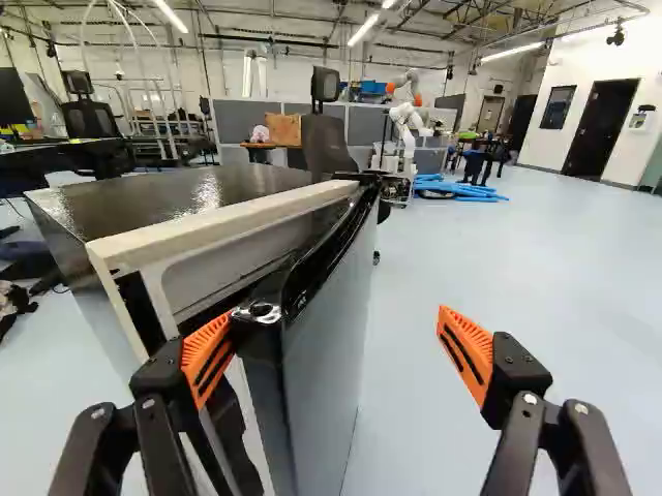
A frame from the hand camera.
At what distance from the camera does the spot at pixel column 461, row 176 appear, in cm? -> I'd estimate 517.3 centimeters.
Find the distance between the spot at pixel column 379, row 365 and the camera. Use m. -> The depth is 1.047 meters.
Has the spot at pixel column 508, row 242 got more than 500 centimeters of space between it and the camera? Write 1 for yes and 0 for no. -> 0
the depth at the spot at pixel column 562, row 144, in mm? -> Depth: 6368 millimeters.
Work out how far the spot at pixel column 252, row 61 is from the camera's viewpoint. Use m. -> I'd estimate 3.465 meters.
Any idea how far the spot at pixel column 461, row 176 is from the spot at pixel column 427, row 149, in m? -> Around 1.663 meters.
